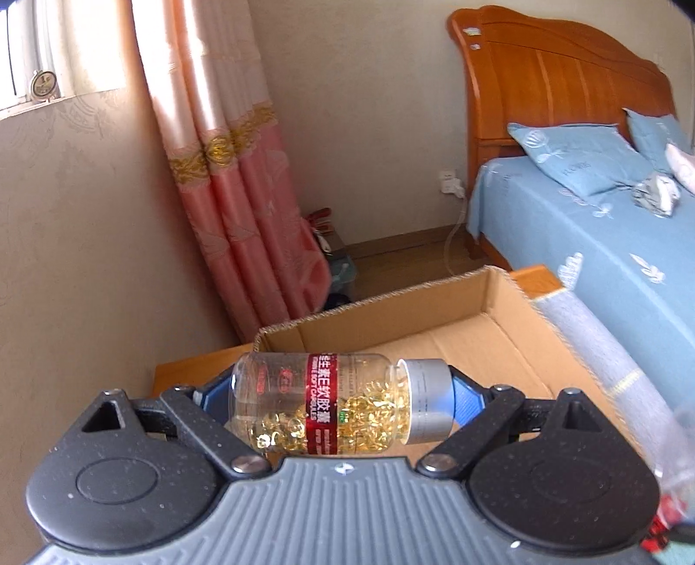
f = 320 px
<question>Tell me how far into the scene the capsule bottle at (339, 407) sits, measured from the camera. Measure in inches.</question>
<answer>4.3 inches</answer>
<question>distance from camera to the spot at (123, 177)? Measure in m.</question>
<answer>0.373 meters</answer>
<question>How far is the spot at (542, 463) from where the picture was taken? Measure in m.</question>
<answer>0.052 meters</answer>
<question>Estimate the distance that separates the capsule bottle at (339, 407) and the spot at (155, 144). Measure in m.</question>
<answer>0.589 meters</answer>
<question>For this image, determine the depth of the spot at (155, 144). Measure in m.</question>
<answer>0.475 meters</answer>
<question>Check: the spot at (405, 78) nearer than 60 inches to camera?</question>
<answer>yes</answer>
